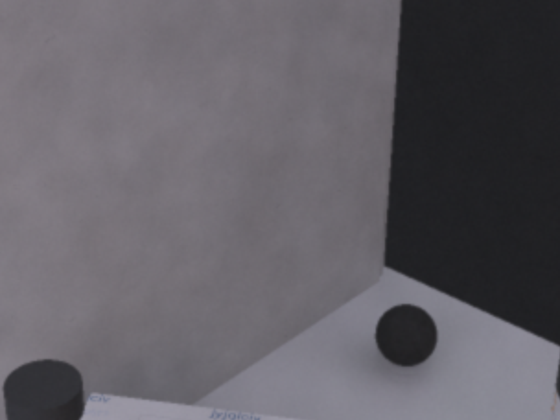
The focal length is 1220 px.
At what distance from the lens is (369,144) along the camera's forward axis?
2.640 feet

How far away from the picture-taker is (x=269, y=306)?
2.577 ft

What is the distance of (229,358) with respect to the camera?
772 mm

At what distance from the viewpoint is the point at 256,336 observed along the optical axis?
30.96 inches

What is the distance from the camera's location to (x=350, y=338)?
82.2 centimetres

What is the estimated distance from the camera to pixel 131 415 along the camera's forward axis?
645 millimetres

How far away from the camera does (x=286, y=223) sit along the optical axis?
76.6 centimetres

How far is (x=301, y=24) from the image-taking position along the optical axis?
70.5 centimetres

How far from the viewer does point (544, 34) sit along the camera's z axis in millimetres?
1135
